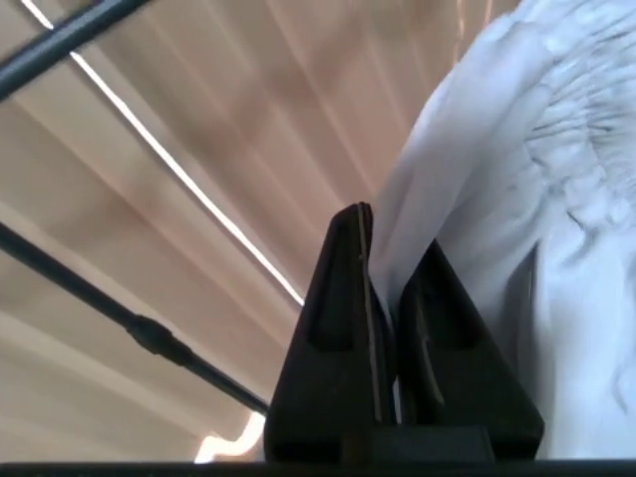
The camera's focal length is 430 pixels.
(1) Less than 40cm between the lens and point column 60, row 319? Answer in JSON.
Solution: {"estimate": false}
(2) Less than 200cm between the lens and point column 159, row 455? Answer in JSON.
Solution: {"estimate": true}
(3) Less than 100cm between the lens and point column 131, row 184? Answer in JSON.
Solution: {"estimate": true}
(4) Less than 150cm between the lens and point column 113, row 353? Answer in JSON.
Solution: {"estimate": true}
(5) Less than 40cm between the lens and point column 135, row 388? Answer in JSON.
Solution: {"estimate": false}
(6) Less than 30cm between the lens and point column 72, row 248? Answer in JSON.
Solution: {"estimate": false}
